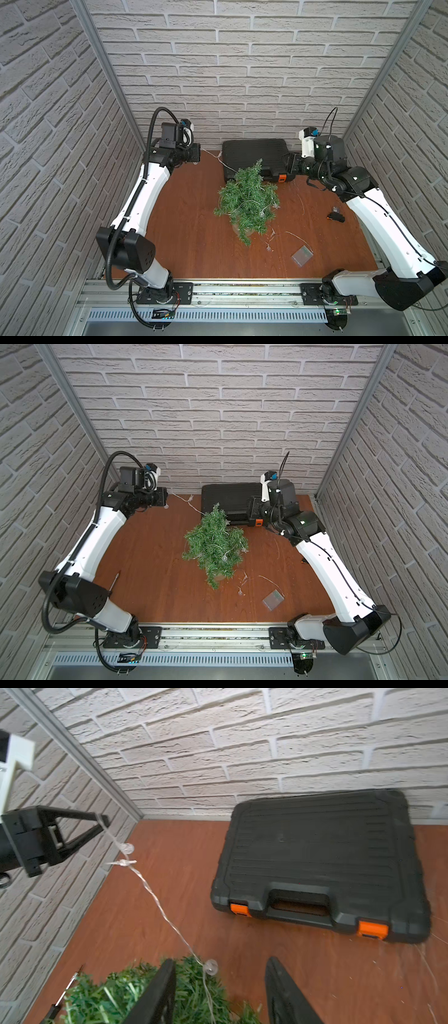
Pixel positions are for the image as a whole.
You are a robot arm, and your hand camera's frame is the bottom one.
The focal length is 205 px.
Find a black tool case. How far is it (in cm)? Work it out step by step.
Position in the image: (319, 851)
Endpoints: (317, 926), (342, 791)
Size in pixels = sqrt((342 - 317)**2 + (926 - 791)**2) = 137 px
Physical size ~ 27.2 cm
Distance from the camera = focal length * physical size / size in pixels = 205 * 27.2 / 137 = 40.7 cm
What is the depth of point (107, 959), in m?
0.55
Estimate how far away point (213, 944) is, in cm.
45.8
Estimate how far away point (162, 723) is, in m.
0.47
